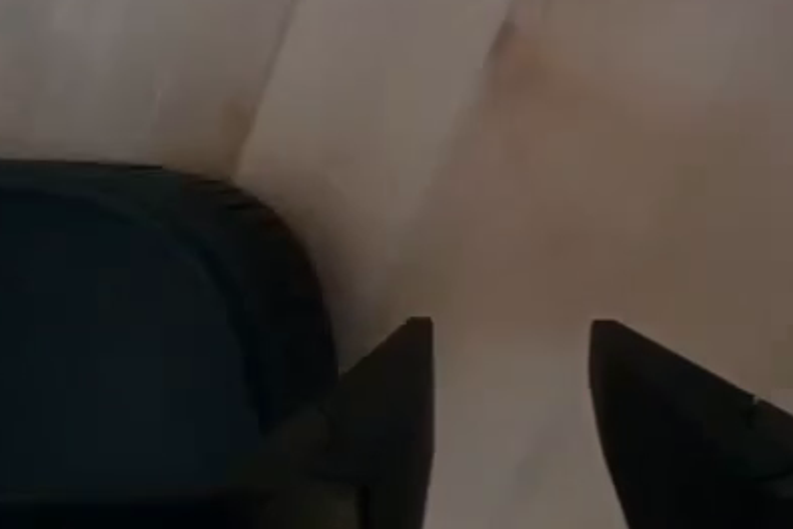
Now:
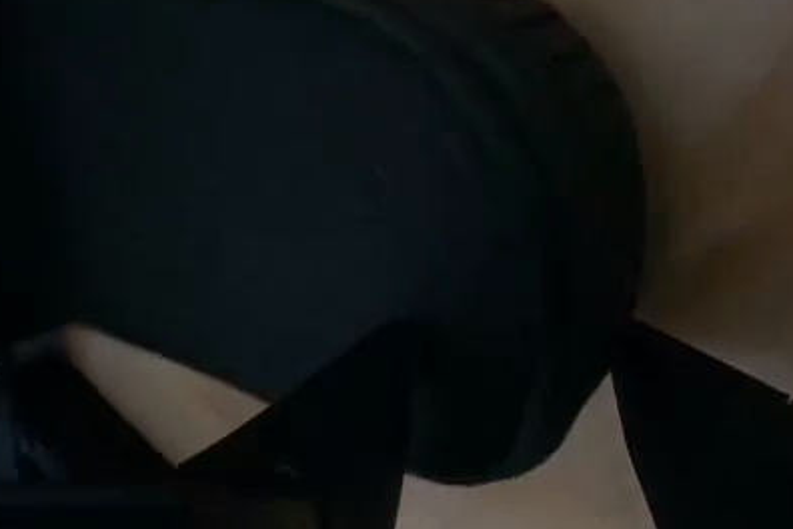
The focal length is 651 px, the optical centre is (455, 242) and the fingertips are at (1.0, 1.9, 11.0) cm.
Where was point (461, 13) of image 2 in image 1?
[226, 226]
